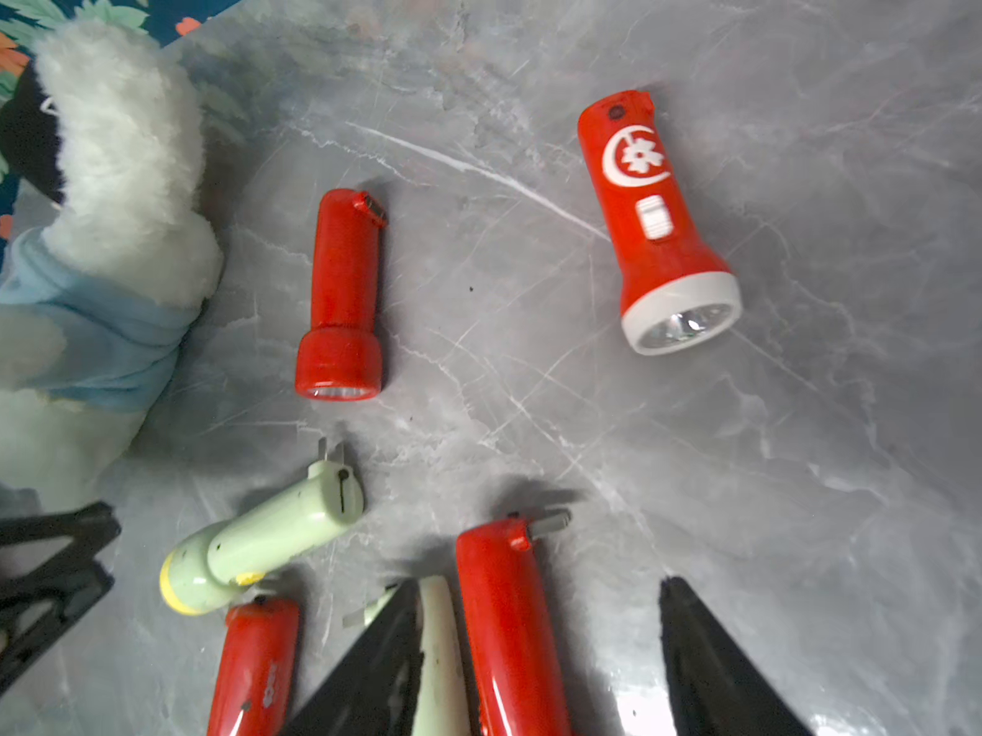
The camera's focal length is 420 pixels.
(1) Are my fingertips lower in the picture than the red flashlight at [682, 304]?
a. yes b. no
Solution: a.
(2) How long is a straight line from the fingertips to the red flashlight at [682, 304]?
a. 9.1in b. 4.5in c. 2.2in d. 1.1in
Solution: b.
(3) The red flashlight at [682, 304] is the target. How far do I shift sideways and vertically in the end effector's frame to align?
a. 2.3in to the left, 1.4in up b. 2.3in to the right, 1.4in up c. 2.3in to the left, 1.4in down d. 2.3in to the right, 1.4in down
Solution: b.
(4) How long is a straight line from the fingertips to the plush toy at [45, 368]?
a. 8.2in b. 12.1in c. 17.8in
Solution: b.
